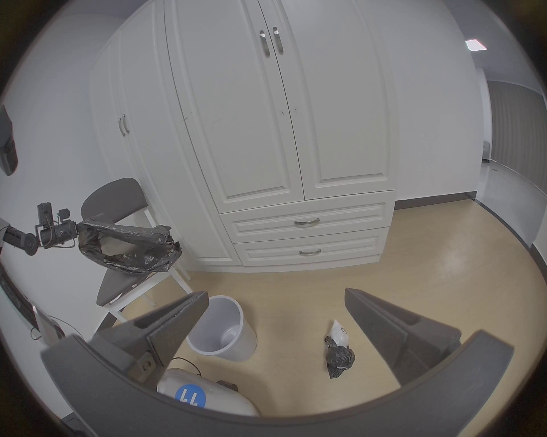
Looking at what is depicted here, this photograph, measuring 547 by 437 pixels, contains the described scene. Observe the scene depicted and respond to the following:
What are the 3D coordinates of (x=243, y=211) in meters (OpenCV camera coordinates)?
(-0.132, -0.035, 0.654)

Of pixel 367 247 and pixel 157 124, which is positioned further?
pixel 367 247

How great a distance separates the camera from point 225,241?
30.56 inches

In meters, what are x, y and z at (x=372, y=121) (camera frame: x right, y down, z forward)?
(0.345, -0.339, 0.390)

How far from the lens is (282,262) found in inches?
31.66

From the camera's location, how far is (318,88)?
0.367 m

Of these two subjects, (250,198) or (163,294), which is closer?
(250,198)

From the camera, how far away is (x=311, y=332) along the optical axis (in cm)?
52.6

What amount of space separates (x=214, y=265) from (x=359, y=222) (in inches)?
34.60

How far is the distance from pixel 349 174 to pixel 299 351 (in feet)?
2.394

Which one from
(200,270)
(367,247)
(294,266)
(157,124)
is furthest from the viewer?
(200,270)

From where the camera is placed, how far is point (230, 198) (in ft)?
2.070

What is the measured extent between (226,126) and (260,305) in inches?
32.55

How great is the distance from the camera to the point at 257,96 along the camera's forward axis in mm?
403

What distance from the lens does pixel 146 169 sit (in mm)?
592

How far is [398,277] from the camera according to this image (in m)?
0.610

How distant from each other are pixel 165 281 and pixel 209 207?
826 mm

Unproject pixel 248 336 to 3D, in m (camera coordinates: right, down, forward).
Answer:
(-0.092, 0.429, 0.446)

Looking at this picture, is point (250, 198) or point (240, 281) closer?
point (250, 198)

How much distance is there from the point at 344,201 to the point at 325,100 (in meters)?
0.384

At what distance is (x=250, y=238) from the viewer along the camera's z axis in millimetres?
734

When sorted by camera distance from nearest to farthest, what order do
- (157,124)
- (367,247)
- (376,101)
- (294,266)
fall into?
(376,101) → (157,124) → (367,247) → (294,266)

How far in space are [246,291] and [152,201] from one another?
0.758m
